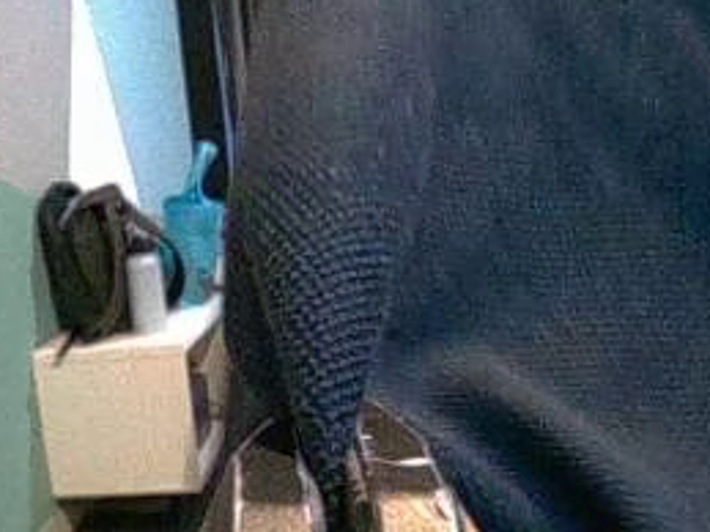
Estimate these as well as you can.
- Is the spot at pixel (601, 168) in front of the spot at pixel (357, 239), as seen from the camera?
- nope
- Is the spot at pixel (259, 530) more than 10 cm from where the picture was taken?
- nope
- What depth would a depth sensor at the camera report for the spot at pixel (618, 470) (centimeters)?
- 10.1 cm, roughly.
